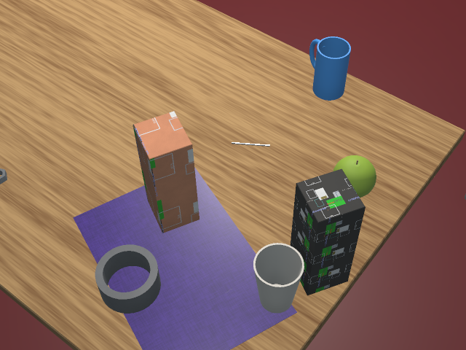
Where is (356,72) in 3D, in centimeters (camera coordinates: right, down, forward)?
(45.4, -37.6, 246.7)

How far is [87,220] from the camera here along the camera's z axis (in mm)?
1195

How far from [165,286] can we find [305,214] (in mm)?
286

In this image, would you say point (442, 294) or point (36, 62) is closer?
point (36, 62)

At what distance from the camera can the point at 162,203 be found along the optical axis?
1.111 meters

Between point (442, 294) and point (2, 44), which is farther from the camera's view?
point (442, 294)

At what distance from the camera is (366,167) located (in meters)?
1.173

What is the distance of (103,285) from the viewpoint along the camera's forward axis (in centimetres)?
105.9

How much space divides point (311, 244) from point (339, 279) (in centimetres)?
13.6

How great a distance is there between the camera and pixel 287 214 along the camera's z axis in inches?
47.15

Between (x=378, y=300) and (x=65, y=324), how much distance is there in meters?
1.071

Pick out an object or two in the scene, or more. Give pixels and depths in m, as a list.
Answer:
- cup (277, 272): 1.082 m

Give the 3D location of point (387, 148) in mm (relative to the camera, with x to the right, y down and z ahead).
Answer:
(297, -51, 1289)

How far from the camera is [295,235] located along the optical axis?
1.060 m

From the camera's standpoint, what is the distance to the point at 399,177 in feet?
4.083

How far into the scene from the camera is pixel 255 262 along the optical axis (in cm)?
101.3

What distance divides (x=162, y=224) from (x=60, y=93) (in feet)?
1.384

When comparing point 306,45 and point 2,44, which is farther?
point 306,45
